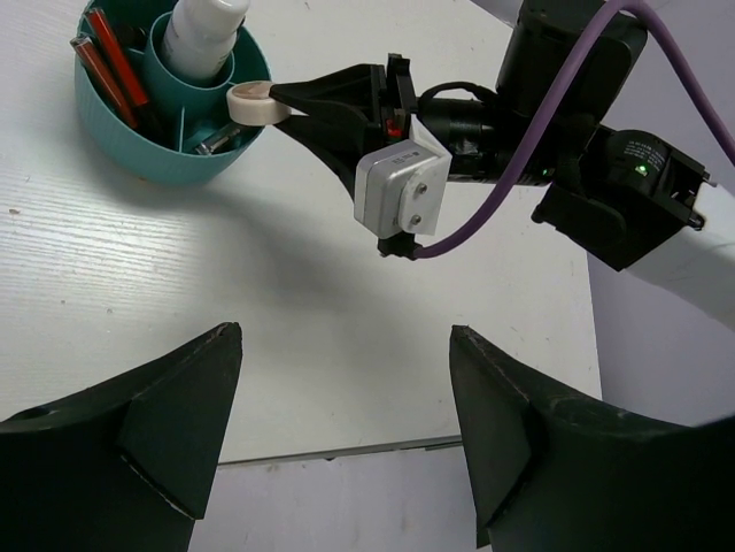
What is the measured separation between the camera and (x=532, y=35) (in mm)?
246

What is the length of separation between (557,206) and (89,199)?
0.38 meters

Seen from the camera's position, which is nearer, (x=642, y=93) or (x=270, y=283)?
(x=270, y=283)

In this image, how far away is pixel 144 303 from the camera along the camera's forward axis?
1.304 feet

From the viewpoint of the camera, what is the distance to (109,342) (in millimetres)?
377

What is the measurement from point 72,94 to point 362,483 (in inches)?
18.43

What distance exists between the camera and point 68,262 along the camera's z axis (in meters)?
0.37

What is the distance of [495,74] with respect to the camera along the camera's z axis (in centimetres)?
75.5

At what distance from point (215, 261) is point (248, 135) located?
12.8 cm

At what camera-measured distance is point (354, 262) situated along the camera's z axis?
531 mm

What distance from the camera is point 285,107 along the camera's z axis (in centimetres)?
34.2

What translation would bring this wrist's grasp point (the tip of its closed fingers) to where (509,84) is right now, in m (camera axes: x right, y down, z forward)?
(0.098, -0.137, 0.125)

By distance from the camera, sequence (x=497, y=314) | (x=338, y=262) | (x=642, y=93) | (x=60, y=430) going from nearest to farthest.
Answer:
(x=60, y=430)
(x=338, y=262)
(x=497, y=314)
(x=642, y=93)

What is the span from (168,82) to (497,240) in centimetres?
51.1

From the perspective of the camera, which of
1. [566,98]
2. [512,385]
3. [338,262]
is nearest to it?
[512,385]

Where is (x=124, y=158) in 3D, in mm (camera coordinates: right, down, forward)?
(-192, -100, 366)

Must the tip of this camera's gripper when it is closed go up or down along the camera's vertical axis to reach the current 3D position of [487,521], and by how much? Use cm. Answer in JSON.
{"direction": "down", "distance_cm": 3.8}

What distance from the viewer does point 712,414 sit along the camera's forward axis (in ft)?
2.29

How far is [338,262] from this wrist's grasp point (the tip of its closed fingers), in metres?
0.37

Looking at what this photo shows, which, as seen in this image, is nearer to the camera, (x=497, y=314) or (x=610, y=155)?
(x=610, y=155)

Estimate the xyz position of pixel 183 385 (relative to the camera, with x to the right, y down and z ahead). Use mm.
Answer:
(-40, 24, 103)

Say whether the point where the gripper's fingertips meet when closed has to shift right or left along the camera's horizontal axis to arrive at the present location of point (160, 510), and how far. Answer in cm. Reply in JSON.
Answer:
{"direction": "left", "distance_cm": 3.5}

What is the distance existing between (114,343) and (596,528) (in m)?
0.40

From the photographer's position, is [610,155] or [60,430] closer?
[60,430]

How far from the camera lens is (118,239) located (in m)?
0.39

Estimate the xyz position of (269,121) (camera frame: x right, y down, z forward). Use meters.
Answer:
(-0.068, -0.120, 0.341)

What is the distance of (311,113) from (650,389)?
2.519 feet
